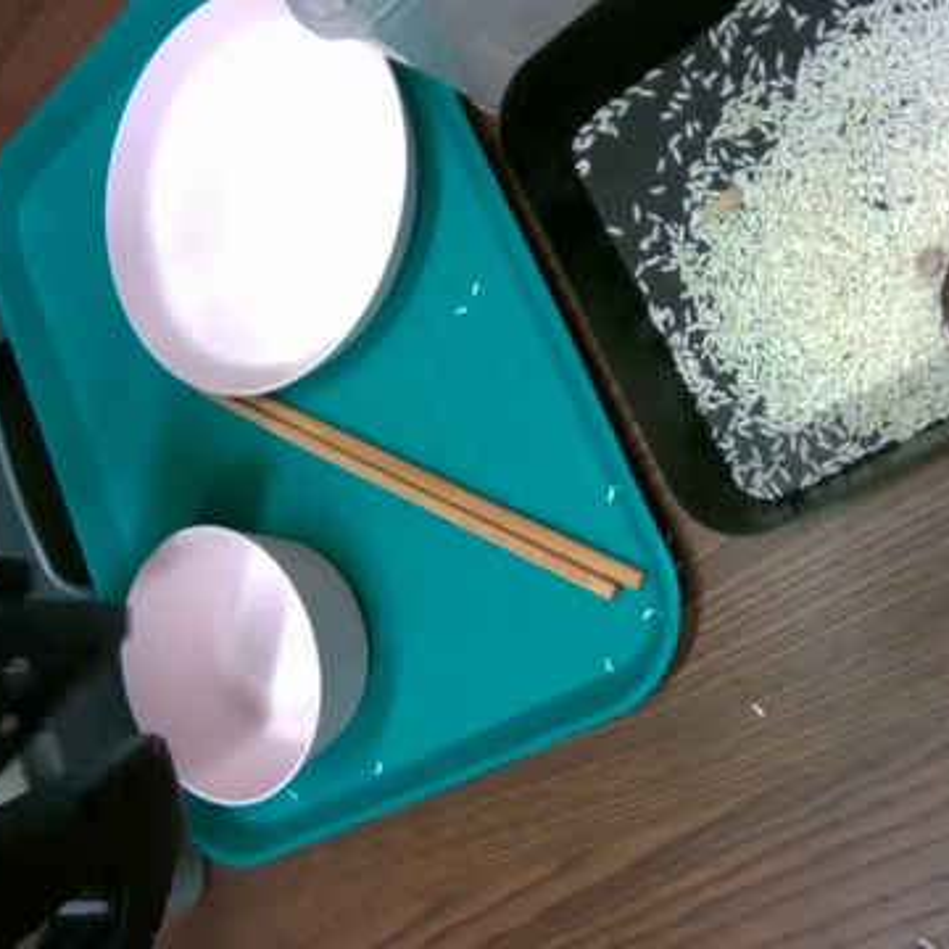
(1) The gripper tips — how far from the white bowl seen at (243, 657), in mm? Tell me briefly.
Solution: Roughly 364 mm.
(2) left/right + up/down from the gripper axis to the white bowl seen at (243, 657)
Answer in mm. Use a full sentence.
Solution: Move the gripper 168 mm to the left and 183 mm down.
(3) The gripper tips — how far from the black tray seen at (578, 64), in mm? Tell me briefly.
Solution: Roughly 282 mm.
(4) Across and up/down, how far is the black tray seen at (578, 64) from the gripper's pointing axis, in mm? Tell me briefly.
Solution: Go 5 mm to the left and 77 mm up.
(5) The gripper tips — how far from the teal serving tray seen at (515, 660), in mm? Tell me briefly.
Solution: Roughly 267 mm.
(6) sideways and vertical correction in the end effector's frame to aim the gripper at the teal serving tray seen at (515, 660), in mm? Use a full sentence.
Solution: It's 31 mm to the left and 148 mm down in the gripper's frame.
